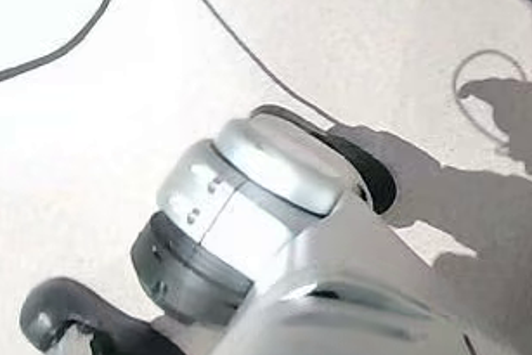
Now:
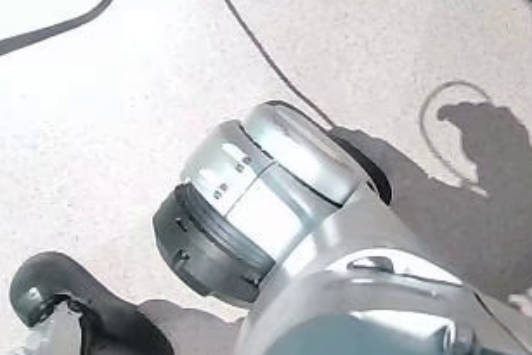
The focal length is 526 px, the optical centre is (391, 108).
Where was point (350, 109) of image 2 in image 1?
[346, 106]
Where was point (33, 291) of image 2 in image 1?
[42, 317]
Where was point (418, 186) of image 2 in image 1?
[425, 175]
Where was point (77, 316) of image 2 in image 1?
[88, 338]
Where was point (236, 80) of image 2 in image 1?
[224, 88]
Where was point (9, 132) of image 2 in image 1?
[4, 162]
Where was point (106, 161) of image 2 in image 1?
[104, 182]
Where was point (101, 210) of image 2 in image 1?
[104, 231]
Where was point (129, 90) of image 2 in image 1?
[119, 109]
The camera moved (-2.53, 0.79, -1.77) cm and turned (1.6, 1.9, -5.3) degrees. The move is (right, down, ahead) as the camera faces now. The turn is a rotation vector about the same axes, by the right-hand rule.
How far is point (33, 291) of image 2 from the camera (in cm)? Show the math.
In image 1: (42, 317)
Lens distortion: too large to triangulate
Depth by eye ~ 51.5 cm
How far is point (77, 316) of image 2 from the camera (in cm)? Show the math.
In image 1: (88, 338)
Lens distortion: too large to triangulate
Depth by eye ~ 50.6 cm
